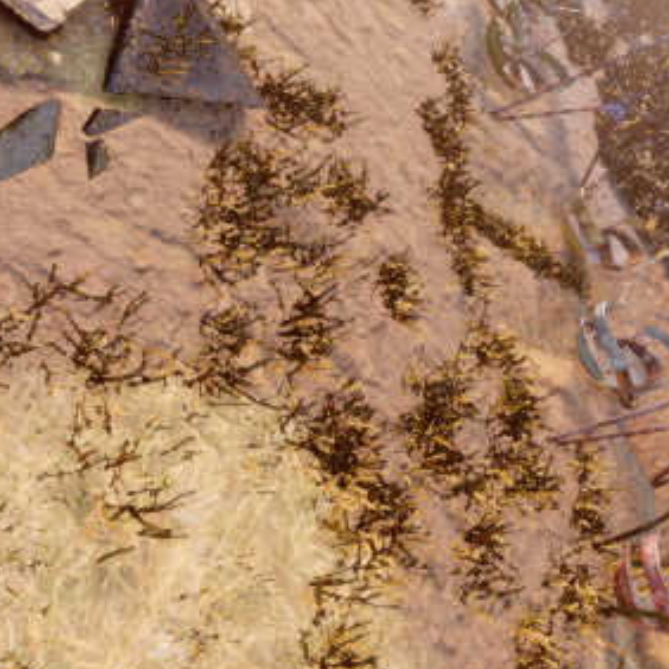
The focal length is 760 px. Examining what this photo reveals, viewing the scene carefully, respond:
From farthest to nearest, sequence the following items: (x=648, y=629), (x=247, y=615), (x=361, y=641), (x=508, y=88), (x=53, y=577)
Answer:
(x=508, y=88), (x=648, y=629), (x=361, y=641), (x=247, y=615), (x=53, y=577)

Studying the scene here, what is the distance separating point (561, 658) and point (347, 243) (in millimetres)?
4896

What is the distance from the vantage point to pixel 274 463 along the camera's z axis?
6.62m

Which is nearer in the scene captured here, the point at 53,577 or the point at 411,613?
the point at 53,577

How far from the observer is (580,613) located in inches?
319

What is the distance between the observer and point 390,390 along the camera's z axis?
26.1 ft

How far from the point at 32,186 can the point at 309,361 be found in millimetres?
2574

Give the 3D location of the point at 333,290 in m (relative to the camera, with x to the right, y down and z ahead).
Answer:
(0.04, -0.48, 7.96)

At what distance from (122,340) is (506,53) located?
10828 millimetres

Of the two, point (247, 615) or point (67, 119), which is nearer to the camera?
point (247, 615)

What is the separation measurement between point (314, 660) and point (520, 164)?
9.34 metres

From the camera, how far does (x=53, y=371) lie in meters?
5.72

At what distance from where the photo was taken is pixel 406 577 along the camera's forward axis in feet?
22.1

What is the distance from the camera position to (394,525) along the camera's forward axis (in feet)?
23.1

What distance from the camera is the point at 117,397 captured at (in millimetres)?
5951

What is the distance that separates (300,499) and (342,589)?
800 millimetres

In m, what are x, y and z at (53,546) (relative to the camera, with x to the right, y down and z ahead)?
(-1.61, 1.24, 5.30)

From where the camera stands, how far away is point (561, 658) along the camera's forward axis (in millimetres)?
7974

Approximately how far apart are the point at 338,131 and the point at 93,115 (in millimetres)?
2839

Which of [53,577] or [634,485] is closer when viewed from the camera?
[53,577]

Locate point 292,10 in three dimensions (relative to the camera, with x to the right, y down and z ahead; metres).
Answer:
(-0.49, -4.13, 9.56)

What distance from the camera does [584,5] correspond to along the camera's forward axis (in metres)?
21.4

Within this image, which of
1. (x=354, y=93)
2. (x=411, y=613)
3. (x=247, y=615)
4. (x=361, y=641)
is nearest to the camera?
(x=247, y=615)
